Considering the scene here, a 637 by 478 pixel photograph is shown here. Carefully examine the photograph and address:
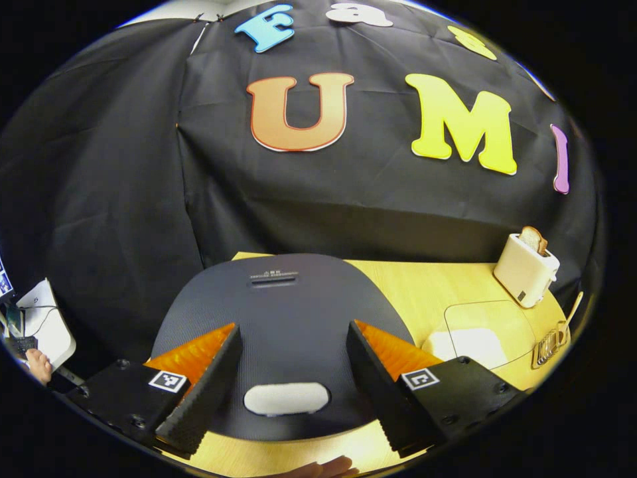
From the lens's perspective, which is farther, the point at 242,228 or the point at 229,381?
the point at 242,228

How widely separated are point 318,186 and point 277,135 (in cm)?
19.3

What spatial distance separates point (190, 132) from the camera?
51.1 centimetres

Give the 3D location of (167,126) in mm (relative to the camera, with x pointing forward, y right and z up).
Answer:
(473, -495, 440)

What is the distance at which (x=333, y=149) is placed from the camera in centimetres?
47.6

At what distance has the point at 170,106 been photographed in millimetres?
446

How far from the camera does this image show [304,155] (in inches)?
19.38

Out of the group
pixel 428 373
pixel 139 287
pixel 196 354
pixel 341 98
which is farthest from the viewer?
pixel 139 287

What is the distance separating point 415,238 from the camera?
55.0cm

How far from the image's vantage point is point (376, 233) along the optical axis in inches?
22.21

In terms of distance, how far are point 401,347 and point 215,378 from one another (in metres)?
0.10

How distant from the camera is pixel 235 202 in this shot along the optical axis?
0.60 metres

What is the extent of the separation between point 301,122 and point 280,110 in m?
0.08

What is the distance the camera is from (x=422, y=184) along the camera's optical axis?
18.29 inches

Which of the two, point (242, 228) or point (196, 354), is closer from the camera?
point (196, 354)

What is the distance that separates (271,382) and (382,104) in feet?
1.97

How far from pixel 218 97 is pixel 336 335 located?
29.96 inches

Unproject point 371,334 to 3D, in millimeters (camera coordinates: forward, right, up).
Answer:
(126, 37, -73)

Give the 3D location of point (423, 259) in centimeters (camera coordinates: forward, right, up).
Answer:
(59.2, 32.7, -7.0)

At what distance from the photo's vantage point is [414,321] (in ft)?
1.19

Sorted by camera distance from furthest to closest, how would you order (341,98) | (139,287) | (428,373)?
(139,287) > (341,98) > (428,373)

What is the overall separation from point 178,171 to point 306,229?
0.49m

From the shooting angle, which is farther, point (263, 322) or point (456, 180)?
point (456, 180)
